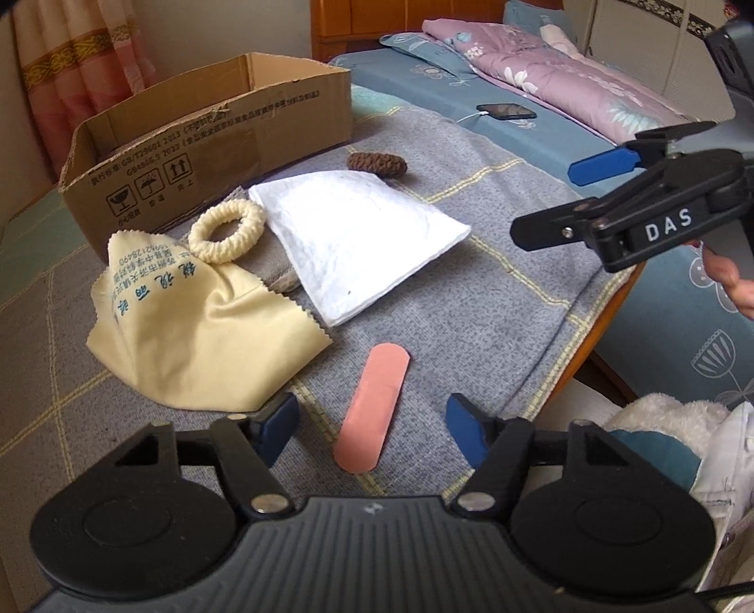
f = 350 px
Q: Provide the 3D position vector of the cream scrunchie in the camera's frame, axes x right, y down, z forward, in m.
A: (-0.086, -0.035, 0.174)
Q: The camera defines the axes x right, y down, z forward. What's the position of the pink adhesive bandage strip relative to it in m?
A: (-0.005, 0.053, 0.153)
